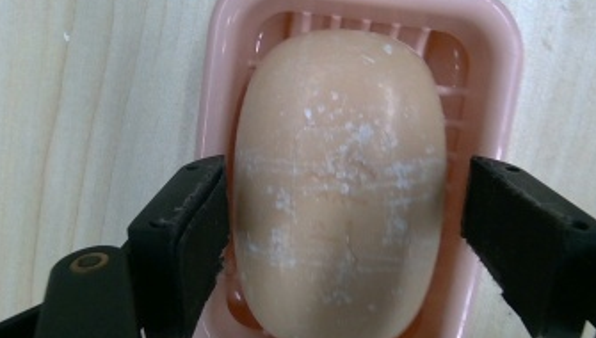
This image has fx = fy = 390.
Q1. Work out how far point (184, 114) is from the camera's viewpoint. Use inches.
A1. 5.5

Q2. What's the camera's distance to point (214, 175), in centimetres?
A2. 8.7

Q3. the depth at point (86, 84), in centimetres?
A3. 14.0

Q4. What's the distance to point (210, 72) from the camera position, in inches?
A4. 4.4

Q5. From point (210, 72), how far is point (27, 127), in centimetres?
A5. 8.2

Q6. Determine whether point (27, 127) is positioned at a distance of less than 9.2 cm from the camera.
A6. no

